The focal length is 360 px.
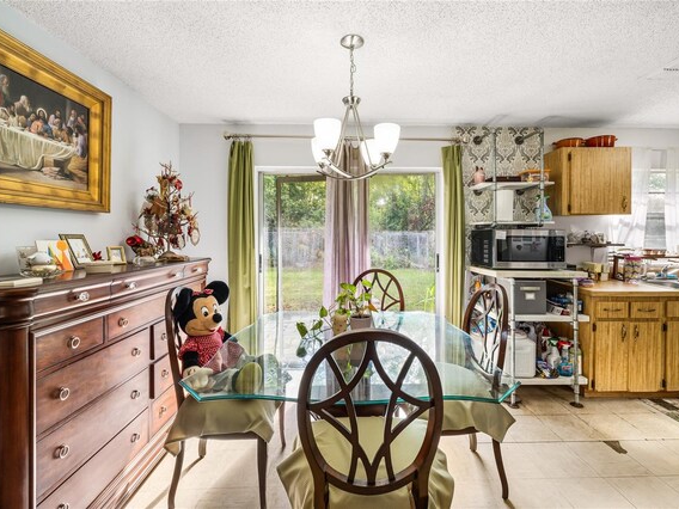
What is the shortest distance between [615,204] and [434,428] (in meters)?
3.16

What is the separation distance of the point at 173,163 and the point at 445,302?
115 inches

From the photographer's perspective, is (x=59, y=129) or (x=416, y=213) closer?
(x=59, y=129)

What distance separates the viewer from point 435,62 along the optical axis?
2.23m

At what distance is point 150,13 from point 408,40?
4.40 feet

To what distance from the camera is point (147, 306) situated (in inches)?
82.7

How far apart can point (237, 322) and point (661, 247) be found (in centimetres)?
421

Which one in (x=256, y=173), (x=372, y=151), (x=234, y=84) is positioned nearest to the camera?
(x=372, y=151)

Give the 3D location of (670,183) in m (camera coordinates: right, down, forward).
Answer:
(3.26, -0.70, 3.42)

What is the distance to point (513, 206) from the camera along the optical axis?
133 inches

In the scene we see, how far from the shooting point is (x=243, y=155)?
345 centimetres

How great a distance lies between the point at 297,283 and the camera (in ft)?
12.1

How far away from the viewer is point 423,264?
144 inches

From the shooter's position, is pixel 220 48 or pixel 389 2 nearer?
pixel 389 2

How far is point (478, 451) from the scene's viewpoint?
7.29ft

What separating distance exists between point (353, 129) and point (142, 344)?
8.25 ft

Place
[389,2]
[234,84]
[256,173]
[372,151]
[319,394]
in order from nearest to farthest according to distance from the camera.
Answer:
[319,394] < [389,2] < [372,151] < [234,84] < [256,173]

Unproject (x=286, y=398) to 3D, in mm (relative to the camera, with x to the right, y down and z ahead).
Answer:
(-196, 534, 1333)

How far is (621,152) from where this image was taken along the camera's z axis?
312cm

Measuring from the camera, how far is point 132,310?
6.38ft

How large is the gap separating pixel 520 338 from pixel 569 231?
1.36 metres

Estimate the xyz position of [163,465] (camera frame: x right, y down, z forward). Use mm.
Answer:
(-1041, 1249, 2151)

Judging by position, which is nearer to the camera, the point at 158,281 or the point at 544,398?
the point at 158,281
